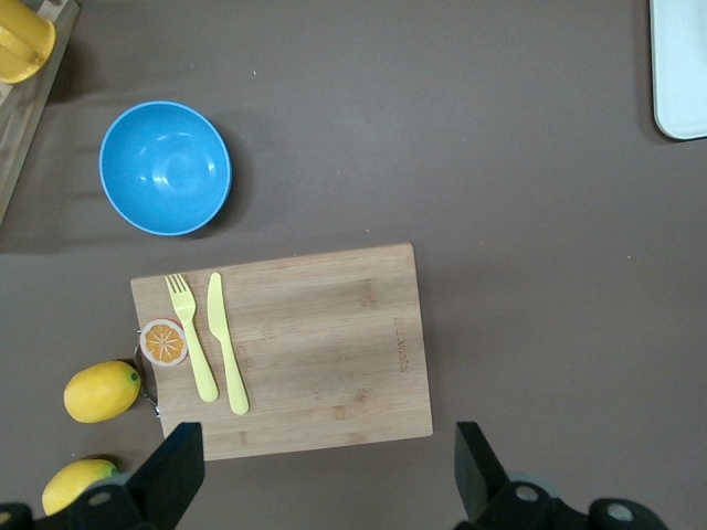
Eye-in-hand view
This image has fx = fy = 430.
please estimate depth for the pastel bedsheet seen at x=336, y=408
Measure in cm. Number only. Not in view.
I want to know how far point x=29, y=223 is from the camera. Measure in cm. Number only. 49.9
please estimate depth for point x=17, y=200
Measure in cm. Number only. 49.5
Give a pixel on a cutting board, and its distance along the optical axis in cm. x=322, y=343, 50.5 cm
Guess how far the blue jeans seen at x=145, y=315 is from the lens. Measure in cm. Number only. No blue jeans visible.
